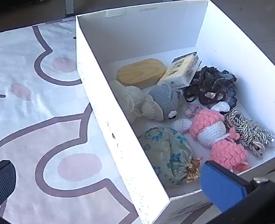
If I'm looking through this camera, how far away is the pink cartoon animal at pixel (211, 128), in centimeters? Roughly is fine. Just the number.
40
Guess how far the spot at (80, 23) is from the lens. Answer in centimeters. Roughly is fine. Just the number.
42
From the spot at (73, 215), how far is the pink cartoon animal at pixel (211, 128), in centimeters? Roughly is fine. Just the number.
22
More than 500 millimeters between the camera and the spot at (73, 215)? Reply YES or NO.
NO
